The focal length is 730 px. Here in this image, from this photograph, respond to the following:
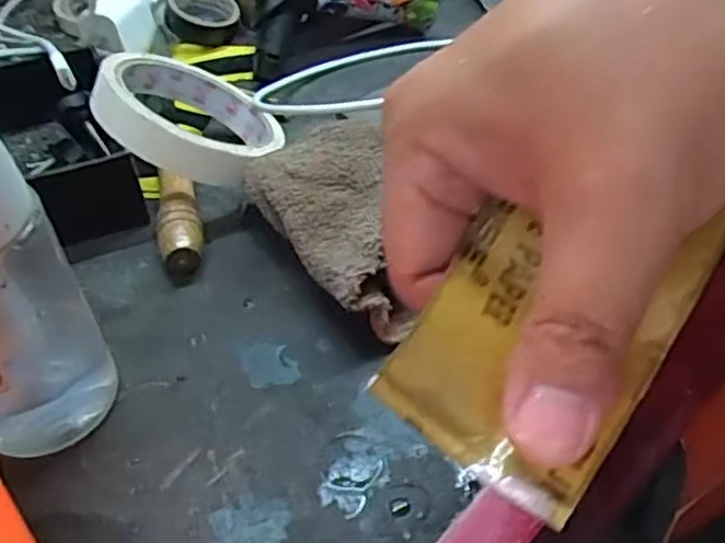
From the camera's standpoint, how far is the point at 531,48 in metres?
0.155

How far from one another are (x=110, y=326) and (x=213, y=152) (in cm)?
9.1

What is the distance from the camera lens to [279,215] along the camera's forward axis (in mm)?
315

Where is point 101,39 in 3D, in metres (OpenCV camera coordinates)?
(-0.168, -0.149, 0.471)

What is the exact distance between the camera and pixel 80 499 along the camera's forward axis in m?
0.255

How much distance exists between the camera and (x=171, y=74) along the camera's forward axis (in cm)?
39.7

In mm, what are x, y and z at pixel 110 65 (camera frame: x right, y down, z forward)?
(-124, -101, 359)

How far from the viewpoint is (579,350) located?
152mm

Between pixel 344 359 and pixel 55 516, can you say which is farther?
pixel 344 359

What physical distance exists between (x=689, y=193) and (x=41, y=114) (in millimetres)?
387

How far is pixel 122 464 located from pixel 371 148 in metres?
0.158

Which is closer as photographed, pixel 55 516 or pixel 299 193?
pixel 55 516

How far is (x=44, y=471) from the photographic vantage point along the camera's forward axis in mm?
264

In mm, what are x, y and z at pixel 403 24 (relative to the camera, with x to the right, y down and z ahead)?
(27, -163, 485)

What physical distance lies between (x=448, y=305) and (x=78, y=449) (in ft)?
0.561

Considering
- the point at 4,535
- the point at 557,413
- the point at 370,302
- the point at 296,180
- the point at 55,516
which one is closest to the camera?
the point at 557,413

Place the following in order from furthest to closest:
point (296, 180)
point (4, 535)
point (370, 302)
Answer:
point (296, 180)
point (370, 302)
point (4, 535)

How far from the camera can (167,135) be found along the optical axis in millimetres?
332

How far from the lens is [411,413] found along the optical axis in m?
0.164

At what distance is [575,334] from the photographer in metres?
0.152

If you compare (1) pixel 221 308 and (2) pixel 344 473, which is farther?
(1) pixel 221 308

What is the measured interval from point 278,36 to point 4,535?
12.70 inches
